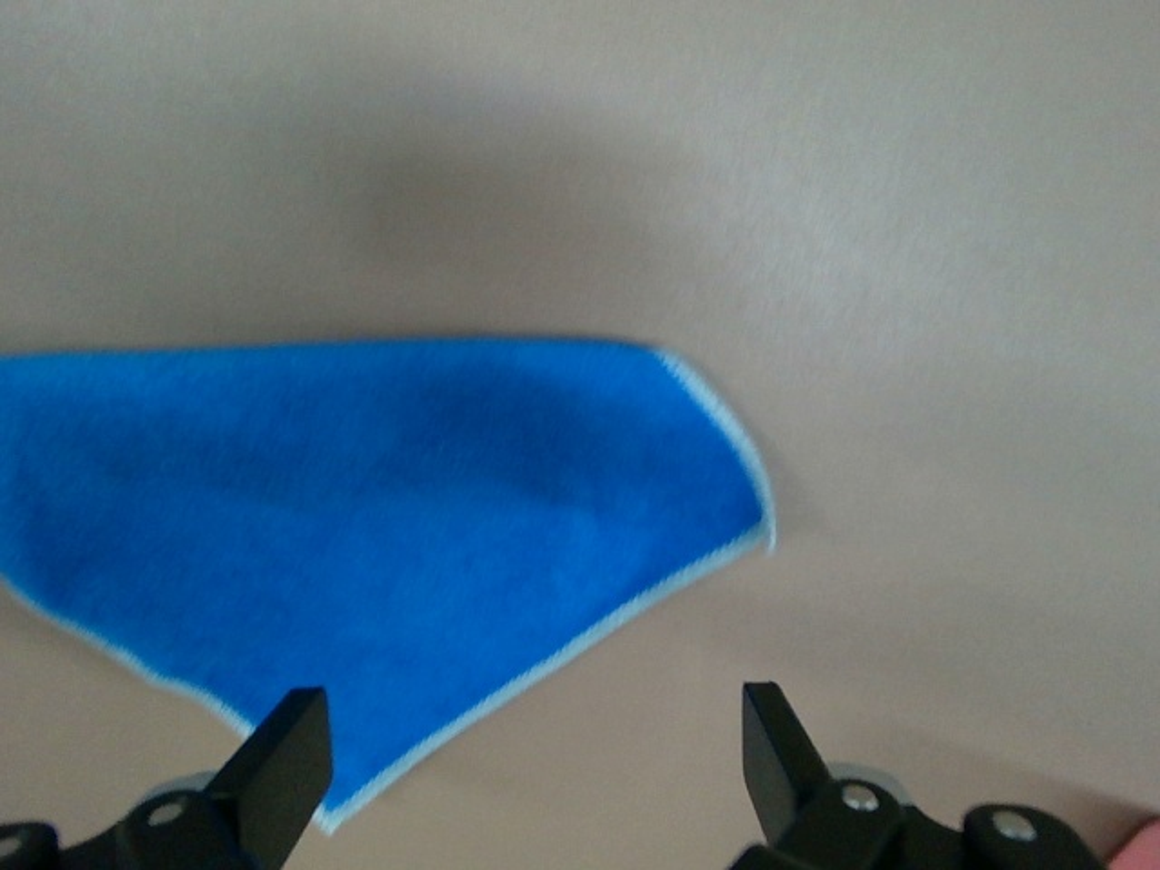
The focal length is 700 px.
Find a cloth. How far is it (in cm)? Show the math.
Location: (401, 526)
Edges: (23, 598), (706, 571)
Size in pixels = √((706 - 23)² + (598 - 571)²) = 684 px
Real size ≈ 26.2 cm
Depth = focal length × real size / size in pixels = 700 × 26.2 / 684 = 26.8 cm
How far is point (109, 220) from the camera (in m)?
0.23
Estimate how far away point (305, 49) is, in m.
0.21
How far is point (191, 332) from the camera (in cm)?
24.1
